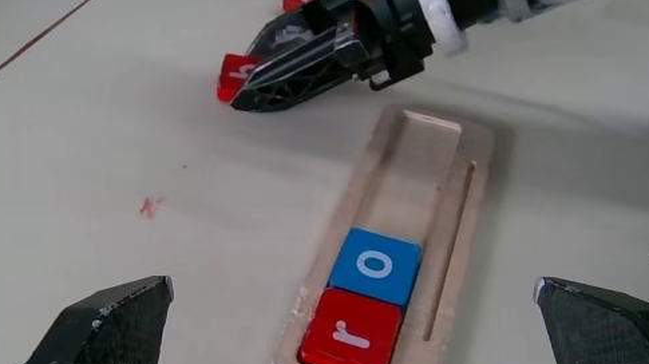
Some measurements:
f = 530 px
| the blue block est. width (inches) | 1.2 |
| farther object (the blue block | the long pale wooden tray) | long pale wooden tray |
